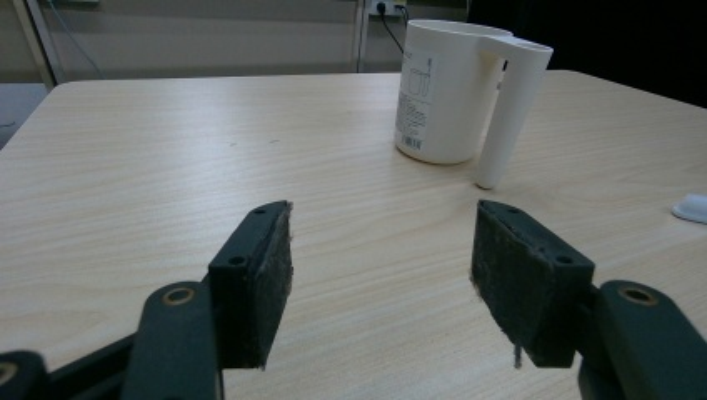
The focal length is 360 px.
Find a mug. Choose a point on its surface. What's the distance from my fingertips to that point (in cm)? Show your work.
Where the fingertips would meet: at (386, 220), depth ≈ 11.2 cm
Mug: at (457, 54), depth ≈ 23.1 cm
Forward = object depth − fingertip depth = 23.1 − 11.2 = 11.9 cm
Right of the fingertips ≈ 5.7 cm
Down from the fingertips ≈ -9.9 cm
Total distance = √(forward² + right² + down²) = √(11.9² + 5.7² + (-9.9)²) = 16.5 cm
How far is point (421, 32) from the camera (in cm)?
23.9
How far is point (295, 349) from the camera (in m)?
0.135
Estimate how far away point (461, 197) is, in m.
0.243
